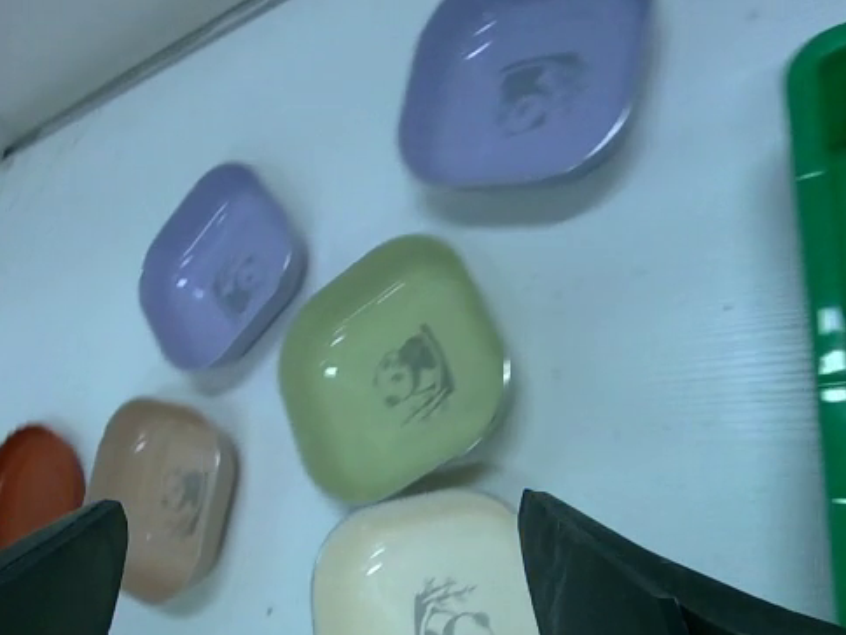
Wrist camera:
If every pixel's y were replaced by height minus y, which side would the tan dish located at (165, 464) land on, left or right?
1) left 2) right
1
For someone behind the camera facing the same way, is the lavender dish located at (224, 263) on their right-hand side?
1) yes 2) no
2
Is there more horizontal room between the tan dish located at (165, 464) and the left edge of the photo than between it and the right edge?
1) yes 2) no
2
